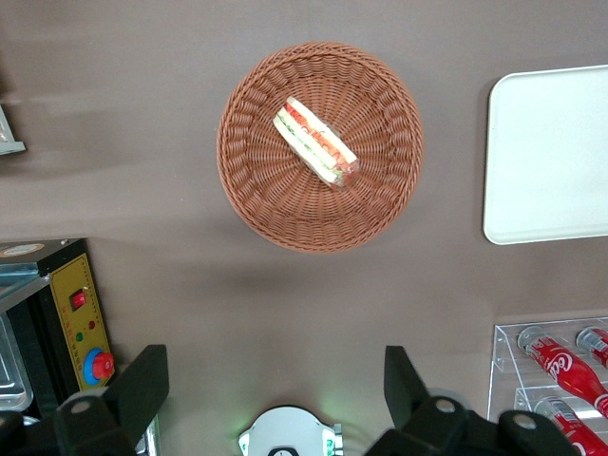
Query: If the sandwich were used as a stand-in for the size of the round reddish-brown wicker basket seen at x=257, y=190, would that overestimate or underestimate the size of the round reddish-brown wicker basket seen at x=257, y=190?
Result: underestimate
Query: Which one could be packed into the other's tight-fitting case, the round reddish-brown wicker basket seen at x=257, y=190 or the sandwich?
Result: the sandwich
